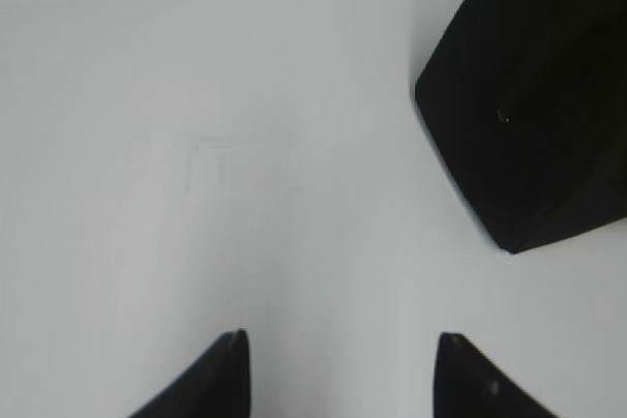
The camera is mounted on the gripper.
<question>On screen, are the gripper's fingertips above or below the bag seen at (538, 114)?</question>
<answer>below</answer>
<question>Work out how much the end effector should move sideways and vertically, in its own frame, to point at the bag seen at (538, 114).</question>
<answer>9.9 cm right, 3.9 cm up</answer>
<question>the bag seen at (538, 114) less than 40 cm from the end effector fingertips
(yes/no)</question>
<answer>yes</answer>
